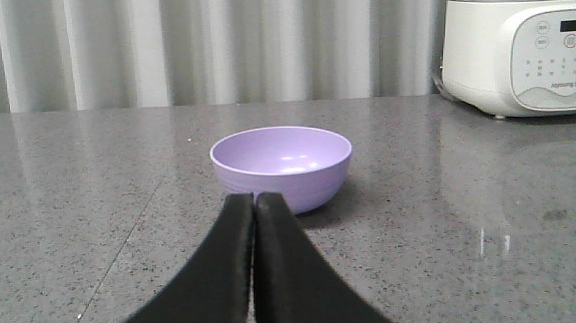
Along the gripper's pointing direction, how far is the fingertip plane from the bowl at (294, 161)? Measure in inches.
~13.9 inches
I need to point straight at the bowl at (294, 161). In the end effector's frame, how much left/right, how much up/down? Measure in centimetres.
right 4.3 centimetres, then down 16.6 centimetres
